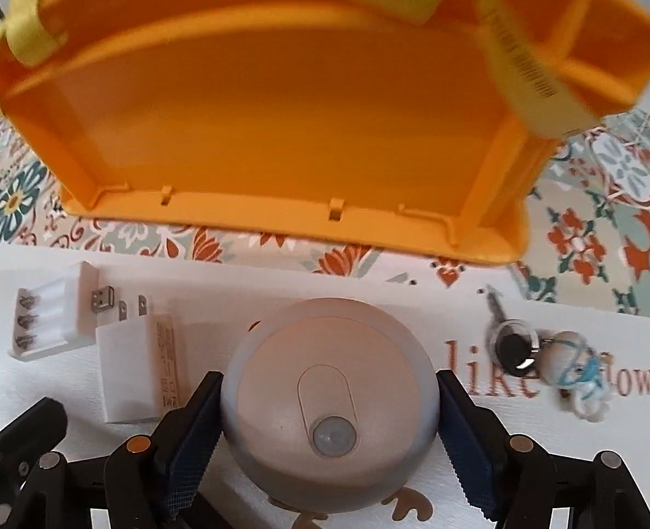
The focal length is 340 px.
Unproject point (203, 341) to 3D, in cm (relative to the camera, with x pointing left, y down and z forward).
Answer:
(5.9, 3.7, 15.3)

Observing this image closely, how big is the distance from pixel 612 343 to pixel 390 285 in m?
0.141

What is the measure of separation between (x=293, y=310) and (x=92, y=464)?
0.255ft

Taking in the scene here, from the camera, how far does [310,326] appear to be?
0.326 feet

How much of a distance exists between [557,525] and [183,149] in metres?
0.262

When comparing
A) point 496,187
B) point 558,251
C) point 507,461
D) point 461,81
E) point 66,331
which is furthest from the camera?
point 558,251

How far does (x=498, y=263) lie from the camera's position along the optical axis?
0.148m

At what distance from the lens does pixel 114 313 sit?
16.1 centimetres

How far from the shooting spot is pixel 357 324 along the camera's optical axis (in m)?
0.099

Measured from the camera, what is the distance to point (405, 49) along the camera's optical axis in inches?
3.11

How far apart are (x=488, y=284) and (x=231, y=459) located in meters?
0.151

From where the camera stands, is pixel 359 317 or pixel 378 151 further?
pixel 378 151

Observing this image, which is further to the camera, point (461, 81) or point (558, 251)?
point (558, 251)

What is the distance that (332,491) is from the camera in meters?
0.080

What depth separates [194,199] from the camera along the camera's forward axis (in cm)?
17.1

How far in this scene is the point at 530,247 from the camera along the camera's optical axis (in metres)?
0.168

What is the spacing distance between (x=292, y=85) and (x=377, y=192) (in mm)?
64

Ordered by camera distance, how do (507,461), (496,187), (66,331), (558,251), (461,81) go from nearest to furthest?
(507,461) → (461,81) → (496,187) → (66,331) → (558,251)

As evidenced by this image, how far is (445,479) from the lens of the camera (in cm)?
11.9

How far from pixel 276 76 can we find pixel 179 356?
5.11 inches

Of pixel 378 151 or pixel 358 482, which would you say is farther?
pixel 378 151

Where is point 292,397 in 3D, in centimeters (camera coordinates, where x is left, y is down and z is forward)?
(0.9, 3.7, 8.9)

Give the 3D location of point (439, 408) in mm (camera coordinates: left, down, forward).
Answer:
(-35, 44, 93)
